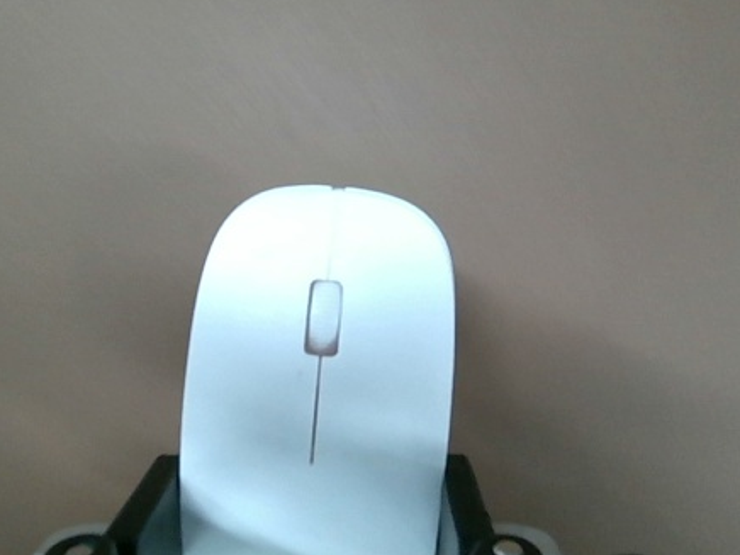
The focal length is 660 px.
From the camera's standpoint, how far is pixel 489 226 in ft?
0.729

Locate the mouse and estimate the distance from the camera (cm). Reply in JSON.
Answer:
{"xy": [318, 411], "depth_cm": 14.3}

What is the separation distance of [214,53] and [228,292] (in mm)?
110

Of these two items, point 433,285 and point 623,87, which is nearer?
point 433,285

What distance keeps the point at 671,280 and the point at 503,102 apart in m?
0.082

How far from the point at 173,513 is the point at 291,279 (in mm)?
58

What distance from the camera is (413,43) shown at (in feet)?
0.710

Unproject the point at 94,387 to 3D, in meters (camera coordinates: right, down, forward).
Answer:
(-0.096, 0.038, 0.228)

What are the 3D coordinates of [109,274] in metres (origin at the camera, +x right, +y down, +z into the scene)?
(-0.090, -0.001, 0.225)

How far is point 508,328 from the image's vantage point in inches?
8.87

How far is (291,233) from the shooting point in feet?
0.470

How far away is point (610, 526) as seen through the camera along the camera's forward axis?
231 mm

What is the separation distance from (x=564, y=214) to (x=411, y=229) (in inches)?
3.77

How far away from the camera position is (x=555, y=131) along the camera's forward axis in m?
0.219

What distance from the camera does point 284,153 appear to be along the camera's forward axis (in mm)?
220

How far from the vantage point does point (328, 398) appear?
0.143m

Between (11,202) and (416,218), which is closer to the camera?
(416,218)
